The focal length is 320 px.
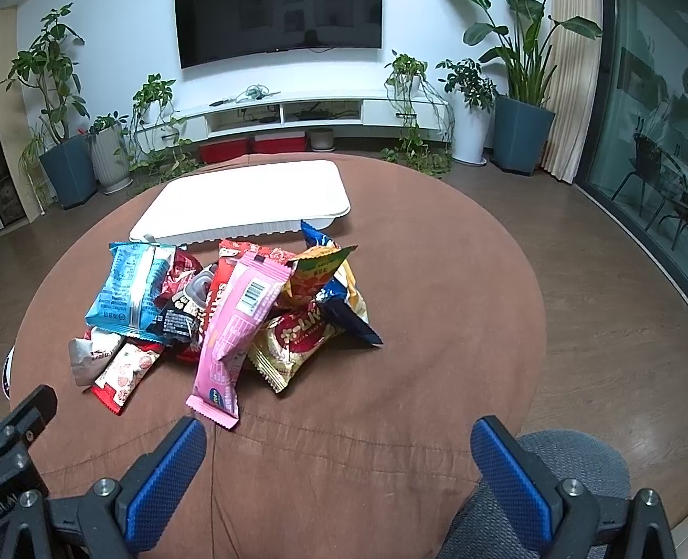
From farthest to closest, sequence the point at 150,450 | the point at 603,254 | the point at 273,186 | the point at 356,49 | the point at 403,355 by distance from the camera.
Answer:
1. the point at 356,49
2. the point at 603,254
3. the point at 273,186
4. the point at 403,355
5. the point at 150,450

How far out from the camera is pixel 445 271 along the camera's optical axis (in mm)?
378

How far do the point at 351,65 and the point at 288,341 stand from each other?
2.50 m

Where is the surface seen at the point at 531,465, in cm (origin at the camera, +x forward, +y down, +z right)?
(6.5, 4.8, 5.2)

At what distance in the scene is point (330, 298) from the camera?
247mm

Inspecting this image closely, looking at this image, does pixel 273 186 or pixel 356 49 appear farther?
pixel 356 49

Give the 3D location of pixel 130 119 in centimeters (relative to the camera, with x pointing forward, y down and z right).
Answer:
(185.9, -130.6, -160.8)

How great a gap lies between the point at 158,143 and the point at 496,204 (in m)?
2.38

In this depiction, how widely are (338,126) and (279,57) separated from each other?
732mm

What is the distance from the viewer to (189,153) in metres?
2.13

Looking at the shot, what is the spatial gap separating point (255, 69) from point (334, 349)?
246.6 centimetres

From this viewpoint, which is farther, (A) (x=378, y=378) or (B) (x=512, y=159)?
(B) (x=512, y=159)

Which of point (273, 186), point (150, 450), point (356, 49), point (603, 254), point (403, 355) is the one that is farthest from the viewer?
point (356, 49)

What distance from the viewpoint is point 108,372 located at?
24.1cm

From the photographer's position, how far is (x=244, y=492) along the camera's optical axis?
18.4 centimetres

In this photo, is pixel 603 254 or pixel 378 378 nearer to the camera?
pixel 378 378

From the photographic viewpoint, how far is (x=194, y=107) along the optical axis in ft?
6.79

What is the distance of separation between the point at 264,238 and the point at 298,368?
225mm

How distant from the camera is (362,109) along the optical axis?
2.15 m

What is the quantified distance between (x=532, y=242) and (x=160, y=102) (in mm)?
2659

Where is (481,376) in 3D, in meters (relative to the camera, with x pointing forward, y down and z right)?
(0.258, 0.083, 0.123)

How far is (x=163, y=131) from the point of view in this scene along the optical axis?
1.92 meters

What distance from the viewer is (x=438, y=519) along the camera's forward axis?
167 millimetres
